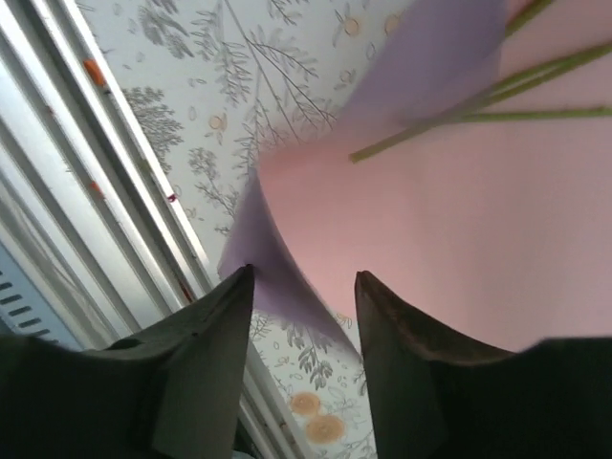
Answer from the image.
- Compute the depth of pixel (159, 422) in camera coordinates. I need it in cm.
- 6.1 cm
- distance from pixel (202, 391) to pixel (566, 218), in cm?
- 29.3 cm
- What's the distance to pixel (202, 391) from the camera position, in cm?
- 7.9 cm
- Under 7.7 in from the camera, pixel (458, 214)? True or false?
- false
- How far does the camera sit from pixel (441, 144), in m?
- 0.244 m
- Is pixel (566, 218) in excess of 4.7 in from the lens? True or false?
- true
